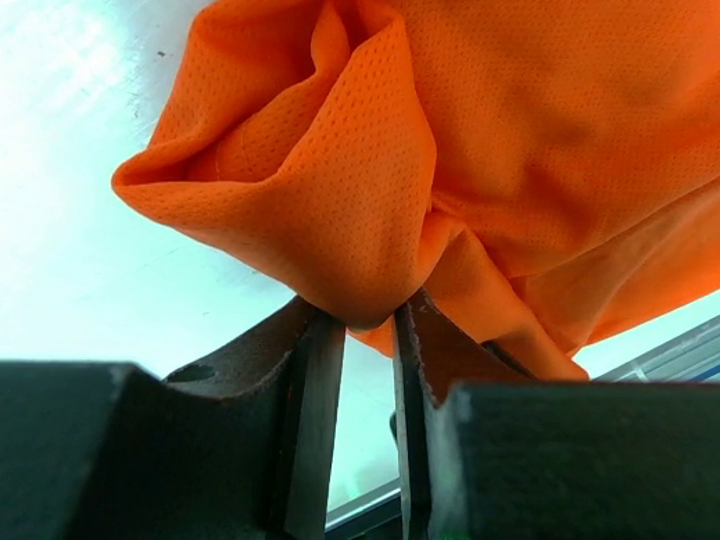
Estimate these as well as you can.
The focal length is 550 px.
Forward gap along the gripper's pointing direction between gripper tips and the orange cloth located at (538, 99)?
~2.2 cm
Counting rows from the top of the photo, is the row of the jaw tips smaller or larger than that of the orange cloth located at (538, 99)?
larger
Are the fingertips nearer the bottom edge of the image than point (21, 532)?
no
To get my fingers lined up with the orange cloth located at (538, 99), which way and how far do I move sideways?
right 4.1 cm
